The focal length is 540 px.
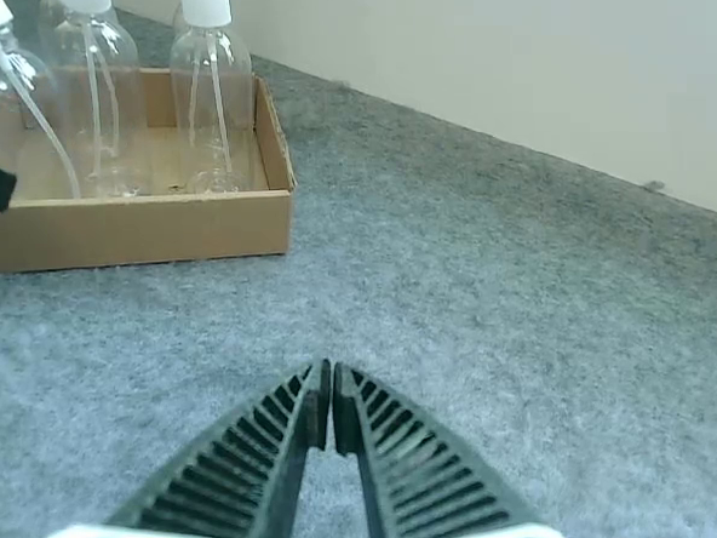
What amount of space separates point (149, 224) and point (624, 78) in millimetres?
325

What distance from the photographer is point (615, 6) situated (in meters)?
0.356

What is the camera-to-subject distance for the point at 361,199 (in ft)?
1.158

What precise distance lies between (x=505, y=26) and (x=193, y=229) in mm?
272

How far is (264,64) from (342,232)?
0.243 metres

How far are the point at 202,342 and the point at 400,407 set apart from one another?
0.162 metres

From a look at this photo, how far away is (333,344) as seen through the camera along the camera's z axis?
259 mm

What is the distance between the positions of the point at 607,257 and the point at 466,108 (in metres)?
0.173

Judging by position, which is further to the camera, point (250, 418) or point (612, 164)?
point (612, 164)

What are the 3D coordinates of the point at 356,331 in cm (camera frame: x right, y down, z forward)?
(-0.1, 3.1, 26.7)

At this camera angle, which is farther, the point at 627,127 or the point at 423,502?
the point at 627,127

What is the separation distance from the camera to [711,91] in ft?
1.170

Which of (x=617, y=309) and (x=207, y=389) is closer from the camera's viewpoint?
(x=207, y=389)

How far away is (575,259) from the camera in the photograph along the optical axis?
0.332 meters

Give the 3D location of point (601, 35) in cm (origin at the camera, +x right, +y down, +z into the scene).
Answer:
(16.5, -15.9, 36.9)

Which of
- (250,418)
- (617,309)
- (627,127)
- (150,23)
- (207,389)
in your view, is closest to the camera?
(250,418)

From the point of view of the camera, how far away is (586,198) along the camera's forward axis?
0.385 m

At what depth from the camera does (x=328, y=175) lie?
1.213 feet

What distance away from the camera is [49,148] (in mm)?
346

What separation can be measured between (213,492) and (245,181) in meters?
0.269

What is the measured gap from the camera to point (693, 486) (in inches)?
8.83

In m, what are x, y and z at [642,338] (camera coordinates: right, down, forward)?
(0.151, 0.037, 0.287)

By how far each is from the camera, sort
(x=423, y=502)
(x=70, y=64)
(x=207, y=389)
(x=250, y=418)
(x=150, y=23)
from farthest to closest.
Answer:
(x=150, y=23) → (x=70, y=64) → (x=207, y=389) → (x=250, y=418) → (x=423, y=502)
